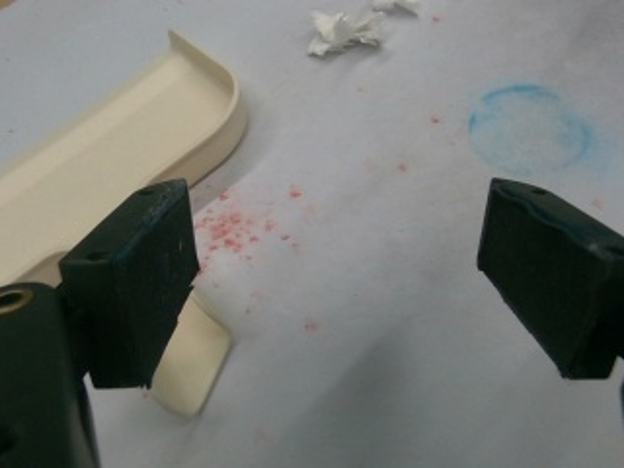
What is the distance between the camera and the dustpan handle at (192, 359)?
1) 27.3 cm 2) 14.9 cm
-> 2
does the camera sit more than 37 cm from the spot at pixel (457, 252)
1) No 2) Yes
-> 1
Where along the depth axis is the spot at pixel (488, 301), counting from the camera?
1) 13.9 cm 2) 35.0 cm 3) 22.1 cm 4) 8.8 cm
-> 1
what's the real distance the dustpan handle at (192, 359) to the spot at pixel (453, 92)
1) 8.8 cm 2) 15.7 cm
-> 2
